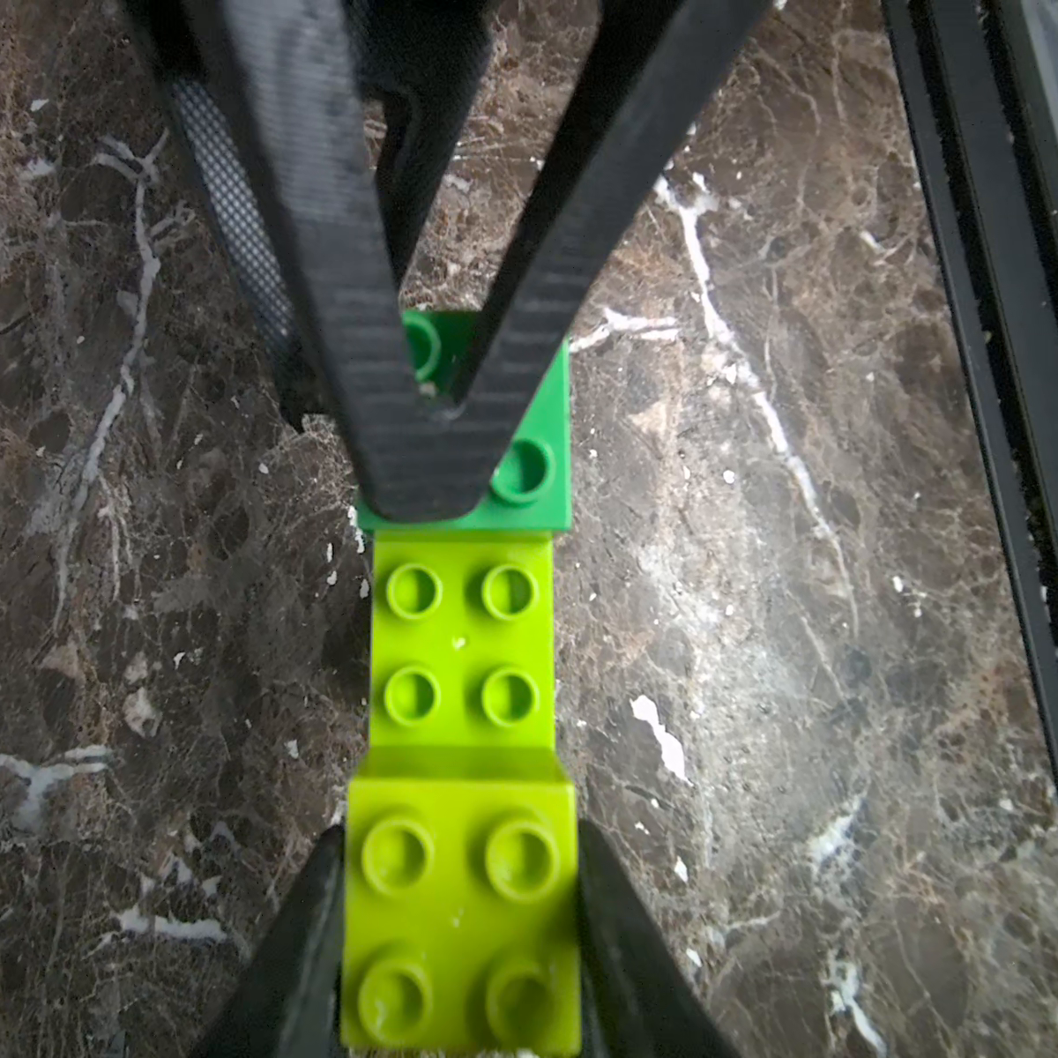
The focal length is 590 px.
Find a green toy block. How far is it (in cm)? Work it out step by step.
Position in the image: (465, 614)
Edges: (371, 636), (553, 638)
Apparent span = √((553 - 371)² + (638 - 636)²) = 182 px
Real span ≈ 3.0 cm
Distance = focal length · real span / apparent span = 590 · 3.0 / 182 = 9.7 cm
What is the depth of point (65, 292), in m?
0.251
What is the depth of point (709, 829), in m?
0.212
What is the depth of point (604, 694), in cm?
22.0
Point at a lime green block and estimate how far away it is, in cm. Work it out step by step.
Position in the image: (458, 979)
Edges: (345, 897), (576, 903)
Apparent span = √((576 - 345)² + (903 - 897)²) = 231 px
Real span ≈ 3.0 cm
Distance = focal length · real span / apparent span = 590 · 3.0 / 231 = 7.7 cm
